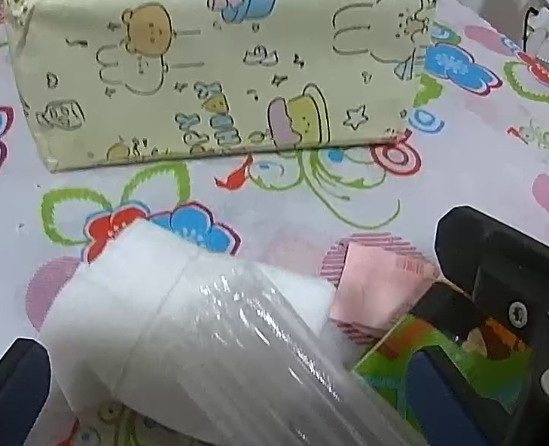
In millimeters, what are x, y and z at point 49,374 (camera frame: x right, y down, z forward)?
(-57, 39, 104)

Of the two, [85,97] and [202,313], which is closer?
[202,313]

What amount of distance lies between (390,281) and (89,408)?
0.127 m

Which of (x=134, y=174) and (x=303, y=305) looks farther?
(x=134, y=174)

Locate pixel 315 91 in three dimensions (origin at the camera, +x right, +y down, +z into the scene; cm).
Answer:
(2.0, -6.2, 21.4)

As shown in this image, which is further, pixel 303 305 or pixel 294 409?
pixel 303 305

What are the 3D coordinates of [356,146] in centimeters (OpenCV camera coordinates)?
(4.7, -4.3, 25.6)

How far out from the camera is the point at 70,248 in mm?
191

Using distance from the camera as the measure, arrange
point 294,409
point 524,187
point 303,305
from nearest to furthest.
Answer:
1. point 294,409
2. point 303,305
3. point 524,187

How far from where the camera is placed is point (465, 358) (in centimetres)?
14.0

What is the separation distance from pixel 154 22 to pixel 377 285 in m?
0.139

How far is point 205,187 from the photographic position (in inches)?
8.73

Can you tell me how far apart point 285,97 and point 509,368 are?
0.152 m

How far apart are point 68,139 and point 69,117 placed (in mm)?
15

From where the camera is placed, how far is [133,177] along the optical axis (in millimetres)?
222

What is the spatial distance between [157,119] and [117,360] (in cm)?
11.7

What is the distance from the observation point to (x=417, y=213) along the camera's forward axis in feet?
0.741

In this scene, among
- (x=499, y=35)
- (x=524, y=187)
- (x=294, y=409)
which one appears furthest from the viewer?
(x=499, y=35)

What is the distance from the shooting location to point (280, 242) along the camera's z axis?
0.205 metres

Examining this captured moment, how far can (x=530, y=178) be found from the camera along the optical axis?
0.255m

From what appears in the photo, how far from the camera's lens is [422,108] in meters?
0.291

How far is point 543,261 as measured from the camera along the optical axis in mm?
82

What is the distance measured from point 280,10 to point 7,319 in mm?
170
